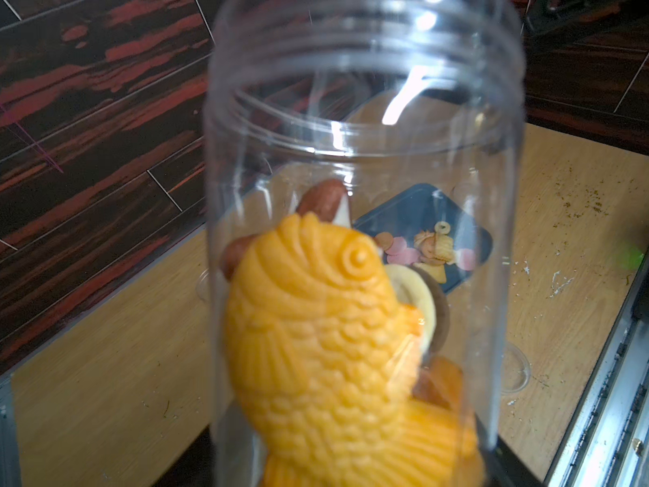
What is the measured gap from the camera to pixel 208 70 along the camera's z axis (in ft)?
1.736

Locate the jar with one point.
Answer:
(491, 211)

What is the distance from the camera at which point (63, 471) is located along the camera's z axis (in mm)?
409

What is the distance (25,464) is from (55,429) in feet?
0.149

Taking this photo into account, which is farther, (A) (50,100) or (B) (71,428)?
(B) (71,428)

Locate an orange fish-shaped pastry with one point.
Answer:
[323,337]

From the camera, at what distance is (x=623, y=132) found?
54.0 cm

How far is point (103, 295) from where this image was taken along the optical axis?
0.587 meters

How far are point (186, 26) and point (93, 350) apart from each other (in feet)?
1.818

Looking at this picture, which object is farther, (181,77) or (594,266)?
(181,77)

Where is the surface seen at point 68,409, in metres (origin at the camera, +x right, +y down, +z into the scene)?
(-0.408, 0.249, 0.462)

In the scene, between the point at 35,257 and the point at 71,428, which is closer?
the point at 71,428

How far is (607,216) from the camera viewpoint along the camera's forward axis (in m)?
0.444

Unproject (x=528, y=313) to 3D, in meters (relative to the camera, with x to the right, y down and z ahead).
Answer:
(0.305, 0.098, 0.386)

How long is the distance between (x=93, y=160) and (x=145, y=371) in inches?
13.26

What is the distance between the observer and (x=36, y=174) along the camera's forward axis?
43.9 centimetres

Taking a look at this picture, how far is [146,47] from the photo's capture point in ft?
1.497

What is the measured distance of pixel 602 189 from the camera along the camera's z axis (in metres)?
0.476

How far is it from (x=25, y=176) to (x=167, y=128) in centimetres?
20.7
